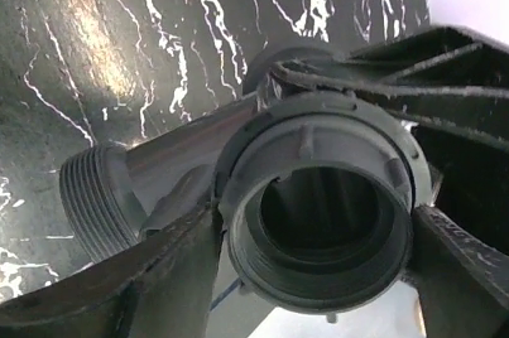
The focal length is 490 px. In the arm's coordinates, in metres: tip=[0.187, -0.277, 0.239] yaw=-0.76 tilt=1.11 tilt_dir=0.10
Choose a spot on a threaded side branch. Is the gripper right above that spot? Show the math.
Threaded side branch: pixel (91, 206)
Where the gripper would land: (287, 204)
Error right in the image: about -0.025 m
Error up in the image: about -0.007 m
Image right, in the arm's axes = (cos(yaw), sin(yaw)) = (cos(-0.76), sin(-0.76)) = (0.725, -0.689)
Image up, in the arm's axes = (-sin(yaw), cos(yaw)) = (0.689, 0.725)
Move = error right * image right + error up * image up = -0.025 * (0.725, -0.689) + (-0.007) * (0.689, 0.725) = (-0.023, 0.012) m
Target = tip + move = (0.187, -0.277) + (-0.023, 0.012) = (0.164, -0.265) m
Length of the move = sqrt((-0.023)^2 + 0.012^2) = 0.026 m
Lined up (within 0.02 m)? 0.026 >= 0.02, so no
